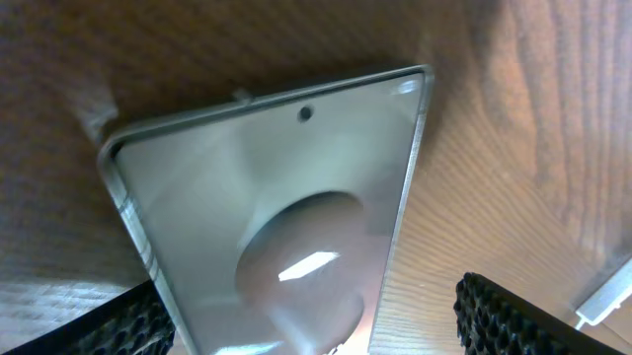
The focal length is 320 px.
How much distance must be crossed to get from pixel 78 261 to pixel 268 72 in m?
0.07

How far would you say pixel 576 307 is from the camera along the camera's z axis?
509 millimetres

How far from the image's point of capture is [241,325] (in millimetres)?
102

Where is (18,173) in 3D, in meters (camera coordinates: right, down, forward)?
(-0.060, -0.001, 0.063)

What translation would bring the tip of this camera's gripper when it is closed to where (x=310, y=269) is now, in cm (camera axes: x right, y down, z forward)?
(-0.2, -0.3, 1.3)

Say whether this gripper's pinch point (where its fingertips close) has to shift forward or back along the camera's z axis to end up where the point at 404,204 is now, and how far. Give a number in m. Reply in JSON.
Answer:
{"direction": "forward", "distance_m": 0.033}

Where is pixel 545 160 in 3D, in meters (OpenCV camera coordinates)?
(0.121, -0.009, 0.170)

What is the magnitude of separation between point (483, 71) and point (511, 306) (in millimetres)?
77

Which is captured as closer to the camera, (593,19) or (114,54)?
(114,54)

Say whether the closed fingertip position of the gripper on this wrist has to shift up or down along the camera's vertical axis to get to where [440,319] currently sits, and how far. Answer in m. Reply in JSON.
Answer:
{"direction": "down", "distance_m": 0.068}

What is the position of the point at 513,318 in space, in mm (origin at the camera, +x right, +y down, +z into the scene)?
(43, 31, 70)

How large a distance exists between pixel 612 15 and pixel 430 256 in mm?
129

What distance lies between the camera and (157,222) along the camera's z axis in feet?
0.23

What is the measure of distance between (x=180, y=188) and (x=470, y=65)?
0.10 m

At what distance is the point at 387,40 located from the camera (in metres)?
0.09

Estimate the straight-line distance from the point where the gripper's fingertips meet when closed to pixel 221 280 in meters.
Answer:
0.03

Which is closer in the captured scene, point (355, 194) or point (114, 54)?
point (114, 54)

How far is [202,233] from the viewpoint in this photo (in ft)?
0.25

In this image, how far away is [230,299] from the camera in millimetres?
94

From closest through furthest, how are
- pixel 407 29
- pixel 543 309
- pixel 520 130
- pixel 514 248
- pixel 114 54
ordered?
pixel 114 54, pixel 407 29, pixel 520 130, pixel 514 248, pixel 543 309

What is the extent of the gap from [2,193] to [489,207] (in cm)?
18.7

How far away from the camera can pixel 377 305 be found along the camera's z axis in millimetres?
154

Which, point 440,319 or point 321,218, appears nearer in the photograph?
point 321,218

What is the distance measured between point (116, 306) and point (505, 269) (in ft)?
0.82

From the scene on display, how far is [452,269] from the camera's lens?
0.19m

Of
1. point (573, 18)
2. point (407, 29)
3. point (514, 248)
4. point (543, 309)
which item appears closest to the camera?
point (407, 29)

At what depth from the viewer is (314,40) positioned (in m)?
0.08
